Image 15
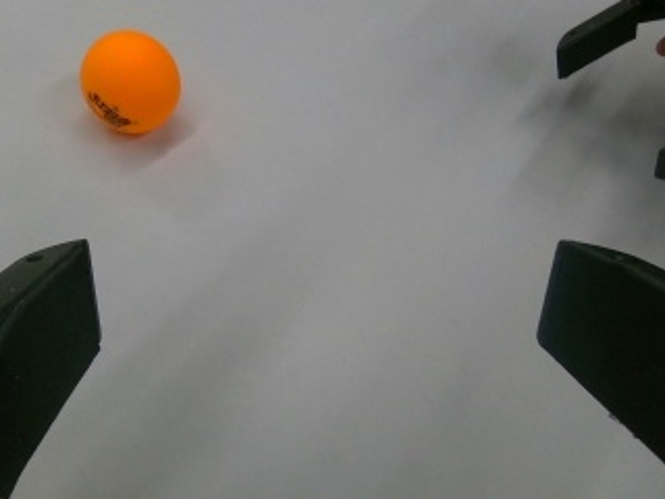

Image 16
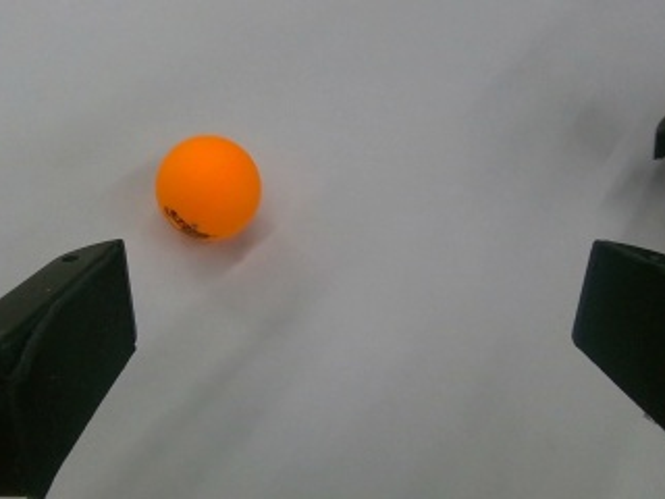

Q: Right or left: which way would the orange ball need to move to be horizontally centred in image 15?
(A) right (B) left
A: A
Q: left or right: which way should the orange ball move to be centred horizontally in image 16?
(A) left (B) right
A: B
